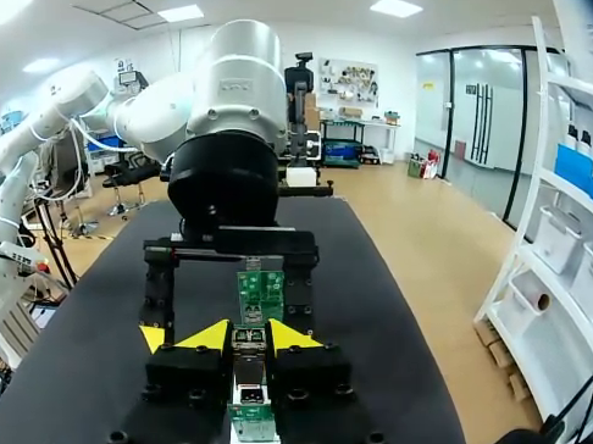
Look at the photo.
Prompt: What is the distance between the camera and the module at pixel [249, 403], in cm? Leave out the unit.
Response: 13.9

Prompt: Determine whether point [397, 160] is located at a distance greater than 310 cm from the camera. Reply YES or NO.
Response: YES

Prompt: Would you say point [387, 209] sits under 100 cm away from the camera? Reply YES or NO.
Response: NO

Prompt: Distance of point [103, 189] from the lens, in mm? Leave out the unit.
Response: 3127

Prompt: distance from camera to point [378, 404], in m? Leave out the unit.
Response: 0.260

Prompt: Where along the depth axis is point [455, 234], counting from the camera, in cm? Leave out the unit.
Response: 219.7

